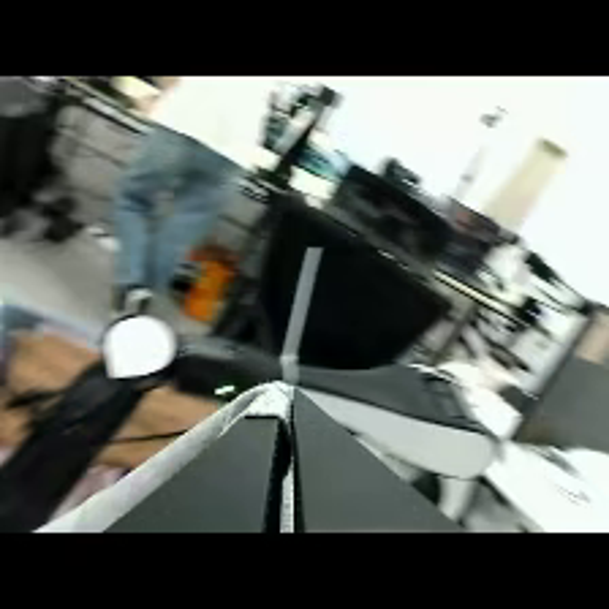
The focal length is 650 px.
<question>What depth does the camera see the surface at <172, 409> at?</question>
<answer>About 39.1 in</answer>
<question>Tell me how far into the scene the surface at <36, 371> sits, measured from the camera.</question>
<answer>About 35.9 in</answer>
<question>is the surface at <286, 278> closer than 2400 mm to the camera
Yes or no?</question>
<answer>Yes</answer>
